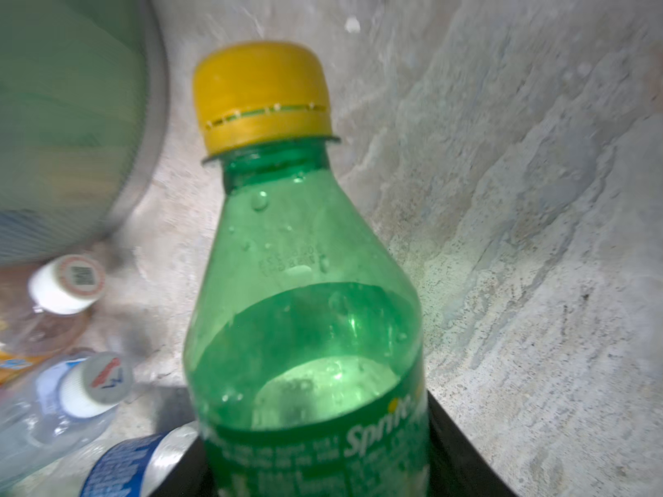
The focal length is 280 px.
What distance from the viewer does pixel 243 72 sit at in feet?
0.195

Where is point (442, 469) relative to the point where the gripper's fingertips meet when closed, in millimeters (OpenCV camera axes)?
(29, 1, -26)

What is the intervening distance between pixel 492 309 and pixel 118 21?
0.771 ft

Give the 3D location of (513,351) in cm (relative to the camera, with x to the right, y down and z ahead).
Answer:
(10.3, 5.5, 16.3)

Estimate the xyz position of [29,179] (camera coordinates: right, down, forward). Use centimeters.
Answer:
(-13.2, -2.8, 11.8)

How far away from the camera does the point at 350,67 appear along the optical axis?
16.0 centimetres

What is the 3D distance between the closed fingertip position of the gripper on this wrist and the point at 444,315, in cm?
9.8

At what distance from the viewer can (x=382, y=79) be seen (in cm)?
15.9

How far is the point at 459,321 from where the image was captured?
16.5cm

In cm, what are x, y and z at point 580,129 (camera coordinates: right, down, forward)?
(13.0, -5.8, 14.9)

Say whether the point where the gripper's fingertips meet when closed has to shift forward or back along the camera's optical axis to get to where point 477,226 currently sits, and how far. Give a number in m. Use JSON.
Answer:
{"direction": "forward", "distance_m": 0.064}

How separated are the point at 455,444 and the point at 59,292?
195 millimetres

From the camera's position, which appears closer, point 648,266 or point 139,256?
point 648,266

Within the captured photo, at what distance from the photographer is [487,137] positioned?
6.10 inches

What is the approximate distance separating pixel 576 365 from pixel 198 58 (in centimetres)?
27.7

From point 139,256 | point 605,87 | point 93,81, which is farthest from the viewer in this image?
point 139,256

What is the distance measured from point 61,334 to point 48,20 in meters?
0.156

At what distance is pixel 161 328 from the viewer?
7.42 inches

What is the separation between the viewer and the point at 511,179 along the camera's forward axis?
155mm

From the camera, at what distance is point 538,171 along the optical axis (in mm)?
153

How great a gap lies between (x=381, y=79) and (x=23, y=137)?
16.7 centimetres

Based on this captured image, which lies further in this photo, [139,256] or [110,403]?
[139,256]

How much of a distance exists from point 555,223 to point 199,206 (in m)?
0.208

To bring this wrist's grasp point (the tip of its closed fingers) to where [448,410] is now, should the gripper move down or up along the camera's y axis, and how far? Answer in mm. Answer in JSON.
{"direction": "down", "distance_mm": 41}

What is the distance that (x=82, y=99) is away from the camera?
12.0 cm

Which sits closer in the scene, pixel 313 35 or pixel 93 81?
pixel 93 81

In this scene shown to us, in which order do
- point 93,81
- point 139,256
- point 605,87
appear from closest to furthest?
point 93,81
point 605,87
point 139,256
